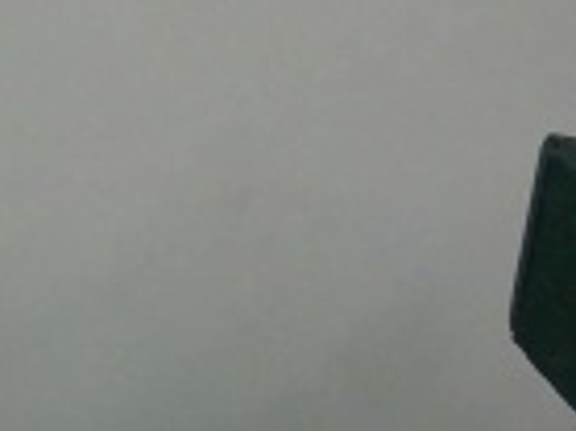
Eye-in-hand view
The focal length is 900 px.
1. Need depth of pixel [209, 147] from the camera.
17.8 centimetres
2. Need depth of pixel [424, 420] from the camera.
14.3 centimetres
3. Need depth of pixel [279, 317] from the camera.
15.3 centimetres
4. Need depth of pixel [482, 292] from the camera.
16.0 centimetres
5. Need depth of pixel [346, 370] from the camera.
14.7 centimetres
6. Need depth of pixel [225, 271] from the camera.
15.8 centimetres
